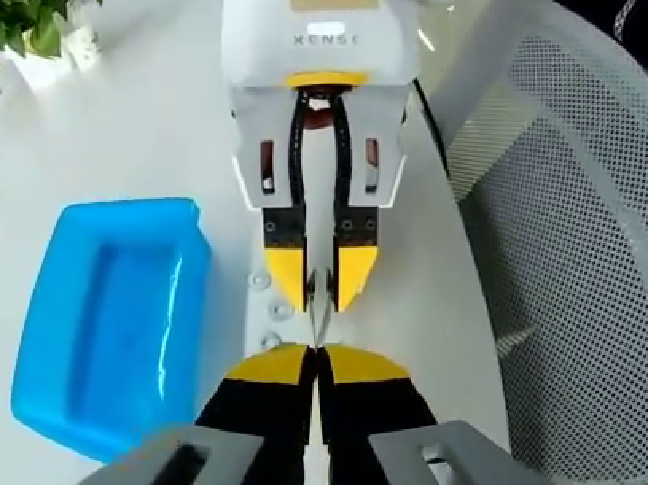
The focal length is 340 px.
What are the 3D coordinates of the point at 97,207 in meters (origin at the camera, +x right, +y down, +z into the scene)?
(-0.162, -0.020, 0.202)

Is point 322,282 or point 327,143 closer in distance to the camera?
point 322,282

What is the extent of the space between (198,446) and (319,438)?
0.142 meters

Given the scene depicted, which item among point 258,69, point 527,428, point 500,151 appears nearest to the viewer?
point 258,69

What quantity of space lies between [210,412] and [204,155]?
0.270 metres

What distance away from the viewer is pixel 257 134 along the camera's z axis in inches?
5.98

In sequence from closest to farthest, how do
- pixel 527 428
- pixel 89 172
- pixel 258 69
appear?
pixel 258 69, pixel 527 428, pixel 89 172

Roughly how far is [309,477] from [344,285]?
118mm

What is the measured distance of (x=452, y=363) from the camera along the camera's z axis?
0.631 ft

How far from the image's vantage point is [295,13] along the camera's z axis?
0.076 m

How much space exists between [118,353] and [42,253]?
0.148 metres

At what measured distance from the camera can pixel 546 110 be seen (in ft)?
0.691

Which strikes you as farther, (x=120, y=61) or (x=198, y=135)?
(x=120, y=61)

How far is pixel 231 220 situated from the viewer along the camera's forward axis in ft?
0.835

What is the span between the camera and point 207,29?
17.82 inches

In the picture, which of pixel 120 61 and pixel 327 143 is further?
pixel 120 61

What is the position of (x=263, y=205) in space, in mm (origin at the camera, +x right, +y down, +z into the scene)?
(-30, -18, 166)

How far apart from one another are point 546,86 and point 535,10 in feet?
0.214

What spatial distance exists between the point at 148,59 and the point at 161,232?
0.370 metres

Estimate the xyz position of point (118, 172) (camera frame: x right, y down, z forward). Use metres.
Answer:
(-0.207, -0.064, 0.288)

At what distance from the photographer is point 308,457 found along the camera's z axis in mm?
168

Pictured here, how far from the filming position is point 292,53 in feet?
0.270

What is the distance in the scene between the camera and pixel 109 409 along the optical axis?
175mm
